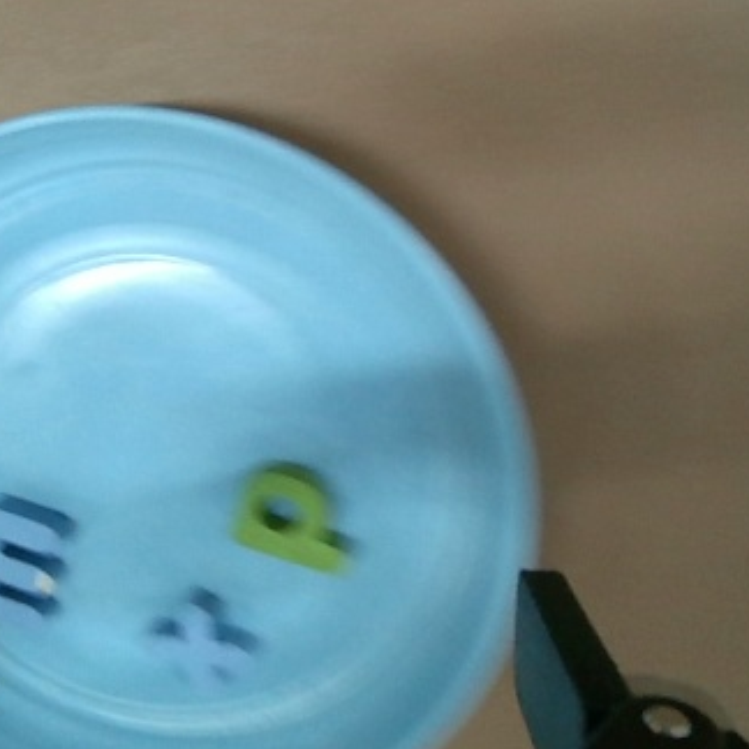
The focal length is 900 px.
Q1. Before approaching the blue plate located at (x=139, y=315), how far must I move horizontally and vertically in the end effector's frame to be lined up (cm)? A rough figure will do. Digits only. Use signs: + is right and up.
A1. [-3, 5]

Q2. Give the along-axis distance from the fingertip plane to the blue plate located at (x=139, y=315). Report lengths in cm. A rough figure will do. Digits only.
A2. 8

